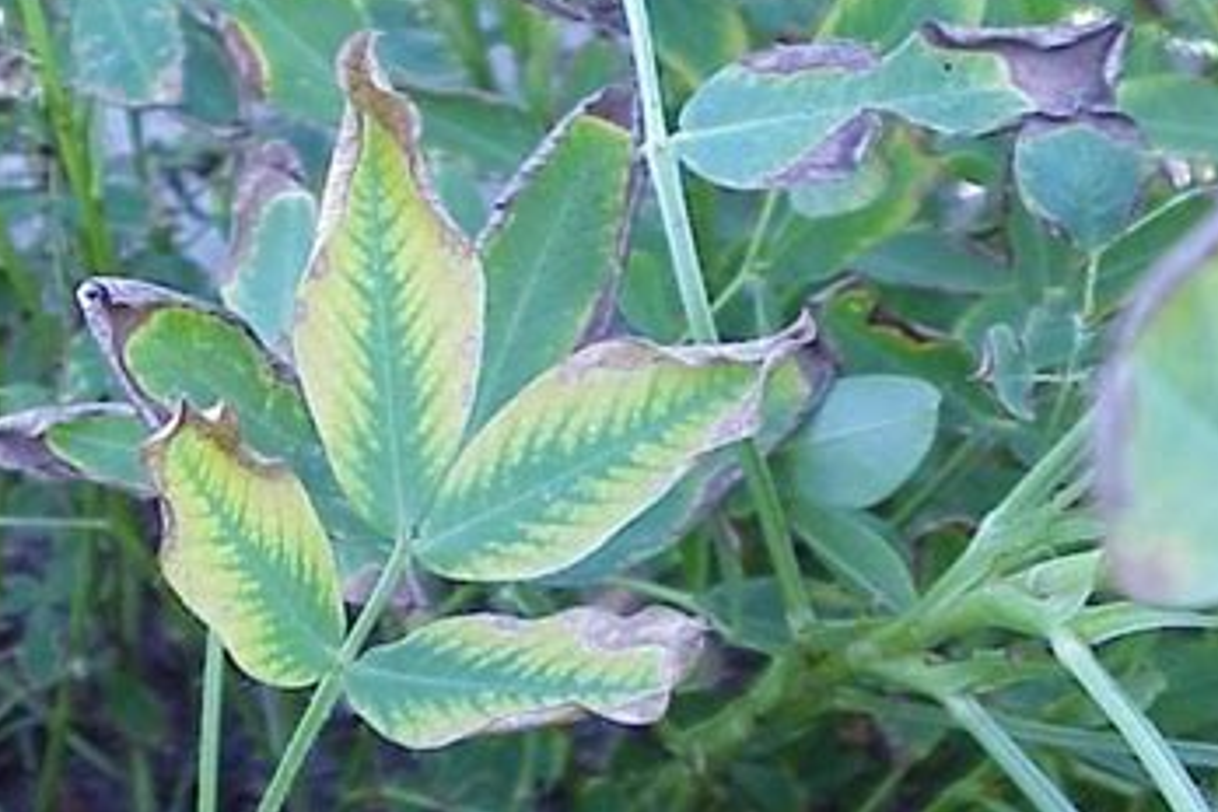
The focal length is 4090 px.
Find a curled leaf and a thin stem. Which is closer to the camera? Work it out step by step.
Curled leaf: pixel (593, 449), depth ≈ 40.5 cm
Thin stem: pixel (691, 278), depth ≈ 45.1 cm
Depths: 40.5 < 45.1
Closer: curled leaf
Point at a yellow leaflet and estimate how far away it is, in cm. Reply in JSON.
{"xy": [386, 309], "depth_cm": 39.9}
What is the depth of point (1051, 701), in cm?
51.5
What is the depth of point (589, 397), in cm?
40.5
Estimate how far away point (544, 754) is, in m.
0.580
